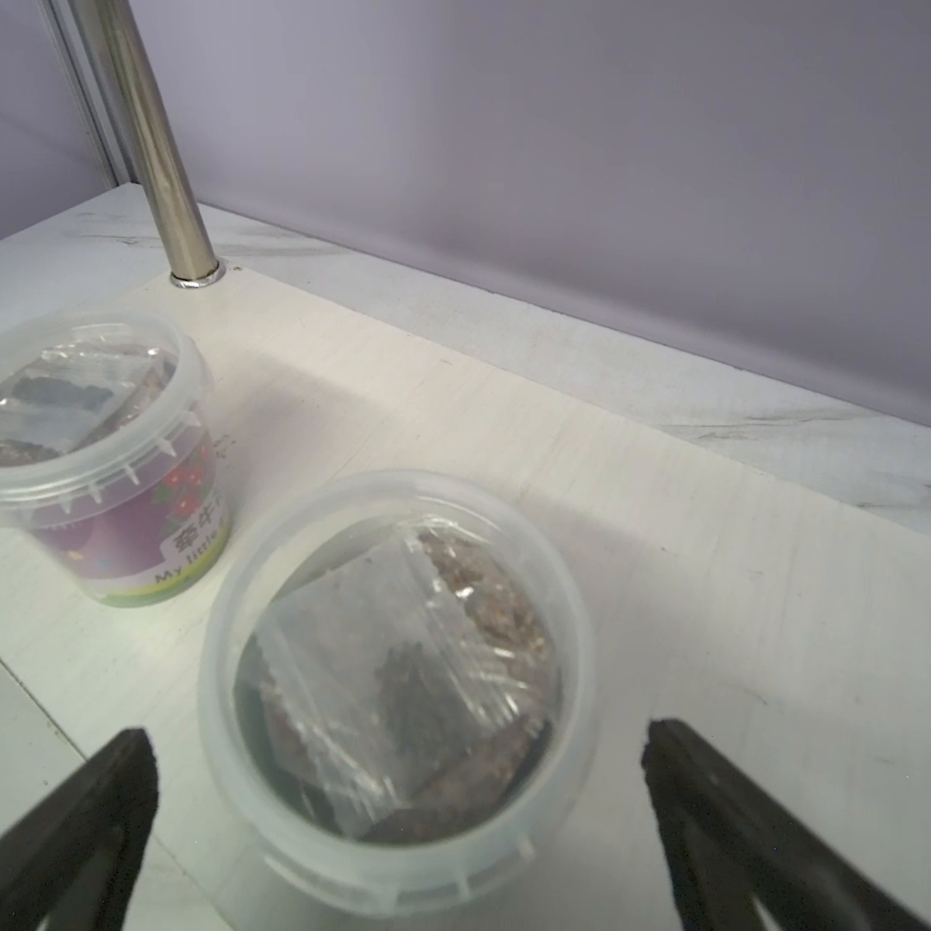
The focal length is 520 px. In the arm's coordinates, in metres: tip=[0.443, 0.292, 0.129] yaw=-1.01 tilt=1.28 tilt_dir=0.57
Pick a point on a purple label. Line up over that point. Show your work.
Purple label: at (127, 534)
Spot straight below the gripper: (399, 752)
Offset right in the image ≈ -0.074 m
Offset up in the image ≈ 0.053 m
Image right, in the arm's axes = (cos(yaw), sin(yaw)) = (cos(-1.01), sin(-1.01)) = (0.532, -0.847)
Image up, in the arm's axes = (-sin(yaw), cos(yaw)) = (0.847, 0.532)
Move = offset right * image right + offset up * image up = -0.074 * (0.532, -0.847) + 0.053 * (0.847, 0.532) = (0.006, 0.091) m
New position = tip + move = (0.443, 0.292) + (0.006, 0.091) = (0.449, 0.383) m
Length of the move = sqrt(0.006^2 + 0.091^2) = 0.091 m
Already lined up (within 0.02 m)? 0.091 >= 0.02, so no
